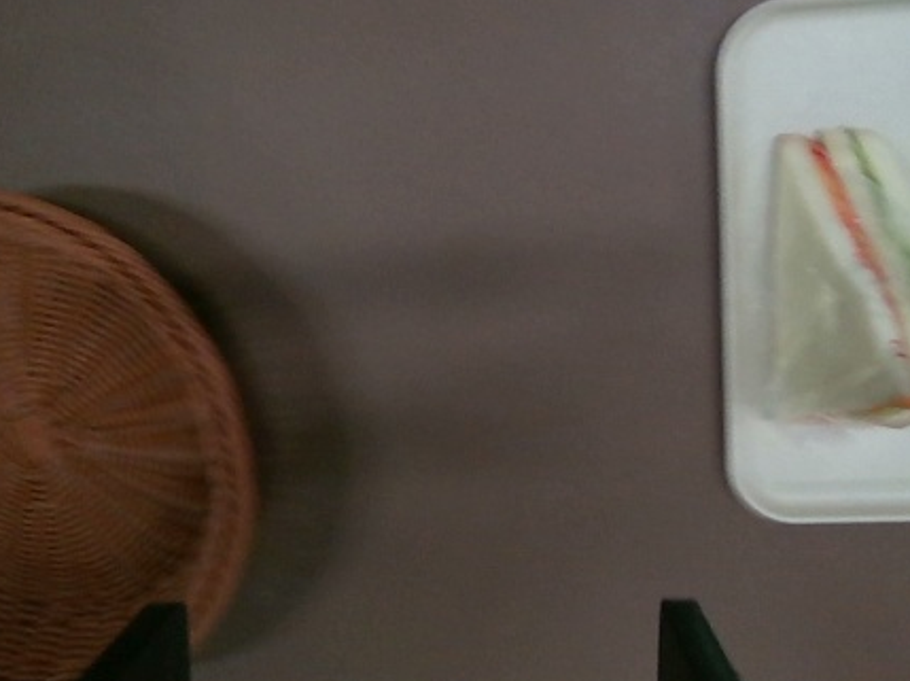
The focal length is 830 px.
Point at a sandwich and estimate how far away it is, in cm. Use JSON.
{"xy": [860, 278], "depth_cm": 41.2}
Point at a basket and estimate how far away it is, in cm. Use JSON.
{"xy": [37, 433], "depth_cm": 47.5}
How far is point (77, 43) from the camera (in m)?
0.445
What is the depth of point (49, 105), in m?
0.453
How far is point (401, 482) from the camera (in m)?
0.465
